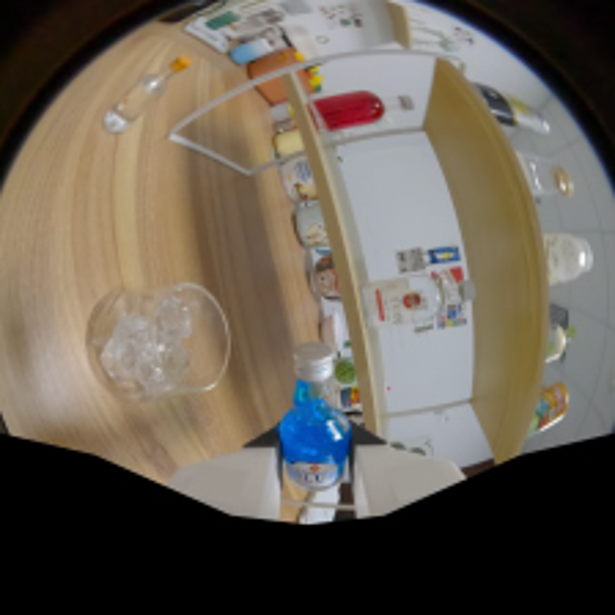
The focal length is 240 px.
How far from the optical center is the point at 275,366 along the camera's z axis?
37.2 centimetres

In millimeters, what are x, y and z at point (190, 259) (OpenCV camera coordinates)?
(-123, -52, 228)

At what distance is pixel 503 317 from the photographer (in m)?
0.201

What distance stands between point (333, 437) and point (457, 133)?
0.316m

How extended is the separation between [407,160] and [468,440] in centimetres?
294.3

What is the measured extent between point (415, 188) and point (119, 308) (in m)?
2.123

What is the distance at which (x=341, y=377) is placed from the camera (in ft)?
2.119

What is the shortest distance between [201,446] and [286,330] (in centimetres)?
27.0

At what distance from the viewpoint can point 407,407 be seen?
204.7 cm

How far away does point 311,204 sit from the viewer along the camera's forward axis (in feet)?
1.851

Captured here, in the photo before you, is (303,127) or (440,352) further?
(440,352)

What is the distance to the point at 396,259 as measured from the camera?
1845 millimetres

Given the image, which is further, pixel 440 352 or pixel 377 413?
pixel 440 352

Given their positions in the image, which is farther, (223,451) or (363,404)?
(223,451)

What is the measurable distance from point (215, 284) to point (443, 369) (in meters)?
2.189

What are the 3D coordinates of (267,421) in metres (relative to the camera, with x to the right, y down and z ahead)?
(-0.057, 0.161, 0.315)

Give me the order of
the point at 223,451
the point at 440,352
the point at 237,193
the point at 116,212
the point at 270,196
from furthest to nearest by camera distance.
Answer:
the point at 440,352, the point at 270,196, the point at 237,193, the point at 223,451, the point at 116,212

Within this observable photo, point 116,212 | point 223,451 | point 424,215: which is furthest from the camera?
point 424,215

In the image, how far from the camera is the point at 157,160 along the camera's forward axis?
178 millimetres

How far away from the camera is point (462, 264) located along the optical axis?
1.690 meters

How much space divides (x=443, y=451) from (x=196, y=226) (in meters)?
2.991

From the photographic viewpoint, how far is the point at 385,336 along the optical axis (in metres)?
1.986

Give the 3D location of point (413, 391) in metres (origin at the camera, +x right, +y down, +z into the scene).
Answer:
(0.989, 0.771, 2.006)
